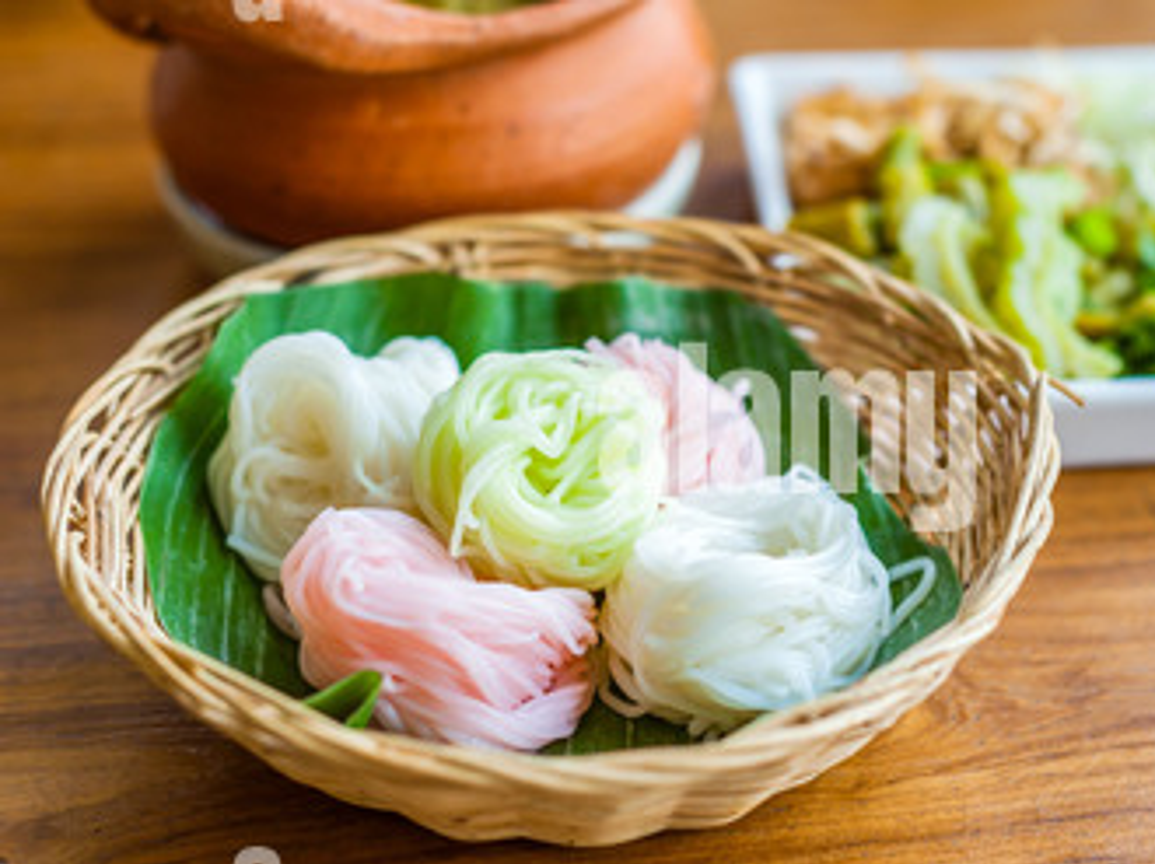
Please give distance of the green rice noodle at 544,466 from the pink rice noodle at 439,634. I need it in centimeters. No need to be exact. roughly 5 centimeters
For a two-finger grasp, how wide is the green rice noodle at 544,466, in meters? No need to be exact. roughly 0.06 meters
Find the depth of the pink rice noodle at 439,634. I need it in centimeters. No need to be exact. roughly 50 centimeters
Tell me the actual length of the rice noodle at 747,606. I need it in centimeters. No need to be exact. roughly 8 centimeters
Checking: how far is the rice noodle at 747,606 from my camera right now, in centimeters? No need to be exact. roughly 51 centimeters
